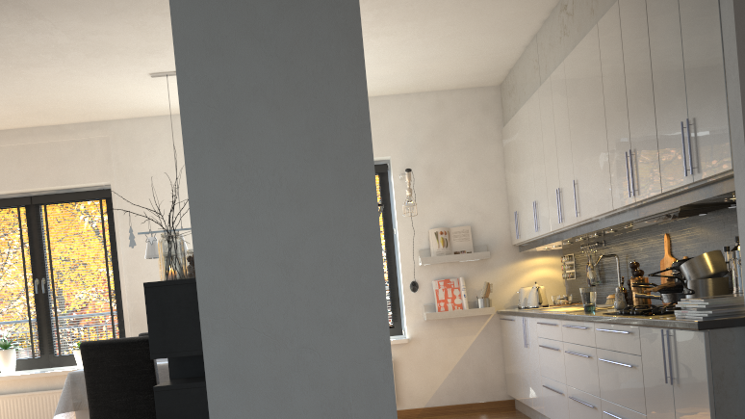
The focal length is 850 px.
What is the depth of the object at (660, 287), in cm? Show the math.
Endpoints: (648, 288), (675, 287)
True size ≈ 13.9 cm
Apparent size = √((675 − 648)² + (288 − 287)²) = 27 px
Depth = focal length × true size ÷ apparent size = 850 × 13.9 ÷ 27 = 437.6 cm
